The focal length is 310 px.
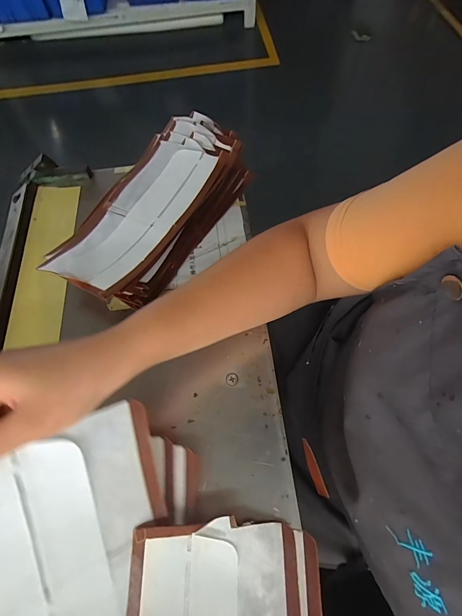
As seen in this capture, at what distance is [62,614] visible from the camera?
20.9 centimetres

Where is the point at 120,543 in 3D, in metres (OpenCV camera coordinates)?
(-0.082, 0.174, 0.232)

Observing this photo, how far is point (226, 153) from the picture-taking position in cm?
37.9

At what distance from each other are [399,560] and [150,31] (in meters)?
2.719

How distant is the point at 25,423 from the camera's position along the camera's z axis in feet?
0.595

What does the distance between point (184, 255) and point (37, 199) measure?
0.228m

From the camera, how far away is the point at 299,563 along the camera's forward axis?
0.819ft

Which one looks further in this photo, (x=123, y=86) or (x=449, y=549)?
(x=123, y=86)

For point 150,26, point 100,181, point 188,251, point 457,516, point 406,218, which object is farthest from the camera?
point 150,26

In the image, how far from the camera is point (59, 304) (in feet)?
1.194

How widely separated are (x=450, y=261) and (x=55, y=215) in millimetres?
437

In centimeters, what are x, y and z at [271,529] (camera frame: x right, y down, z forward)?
(3.3, 17.9, 25.2)

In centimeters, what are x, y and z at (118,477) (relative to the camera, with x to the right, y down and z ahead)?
(-8.5, 12.8, 23.6)

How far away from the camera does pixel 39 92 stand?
2.083 m

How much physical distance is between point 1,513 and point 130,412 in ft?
0.307

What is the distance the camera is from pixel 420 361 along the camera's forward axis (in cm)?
18.4

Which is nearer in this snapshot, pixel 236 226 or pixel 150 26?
pixel 236 226

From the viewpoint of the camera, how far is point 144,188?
377 millimetres

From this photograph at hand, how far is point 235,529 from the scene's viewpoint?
0.246 m

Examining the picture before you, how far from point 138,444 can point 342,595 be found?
0.398 meters

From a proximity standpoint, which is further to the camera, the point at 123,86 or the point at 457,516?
the point at 123,86

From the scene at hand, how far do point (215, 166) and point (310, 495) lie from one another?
423 millimetres

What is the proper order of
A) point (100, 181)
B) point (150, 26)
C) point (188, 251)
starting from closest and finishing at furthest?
point (188, 251)
point (100, 181)
point (150, 26)
